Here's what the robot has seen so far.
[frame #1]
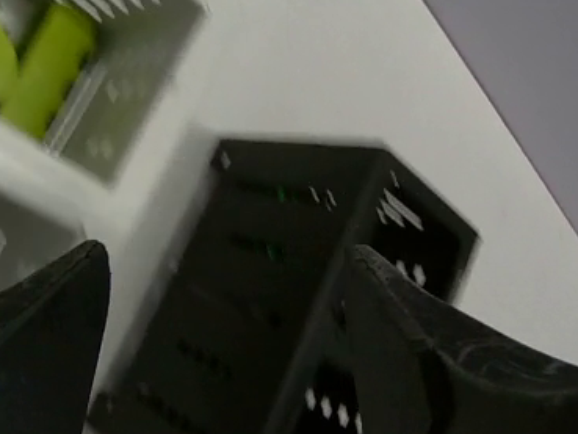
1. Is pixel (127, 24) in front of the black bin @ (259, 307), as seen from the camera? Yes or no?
Yes.
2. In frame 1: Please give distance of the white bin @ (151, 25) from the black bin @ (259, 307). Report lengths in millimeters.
139 millimetres.
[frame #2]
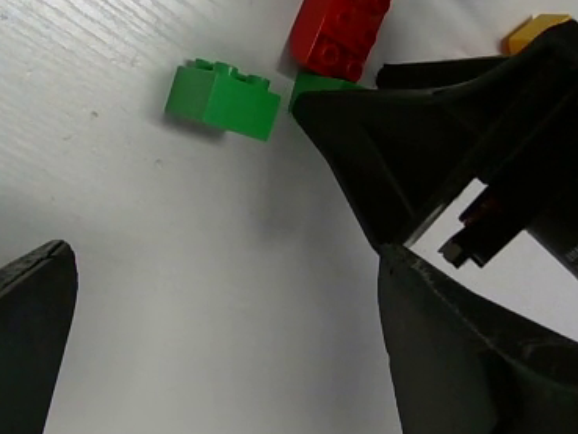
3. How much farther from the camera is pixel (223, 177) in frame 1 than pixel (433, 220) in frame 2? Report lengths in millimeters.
148 millimetres.
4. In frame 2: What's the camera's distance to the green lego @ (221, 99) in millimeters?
225 millimetres.
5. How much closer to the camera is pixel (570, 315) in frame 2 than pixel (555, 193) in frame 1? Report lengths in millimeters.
183 millimetres.
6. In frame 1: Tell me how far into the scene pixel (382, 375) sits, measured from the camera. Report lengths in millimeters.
109 millimetres.
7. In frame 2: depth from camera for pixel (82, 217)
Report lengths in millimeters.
238 millimetres.
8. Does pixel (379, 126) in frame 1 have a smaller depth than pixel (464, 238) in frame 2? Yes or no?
No.
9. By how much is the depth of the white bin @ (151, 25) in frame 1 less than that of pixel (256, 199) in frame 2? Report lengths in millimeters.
47 millimetres.
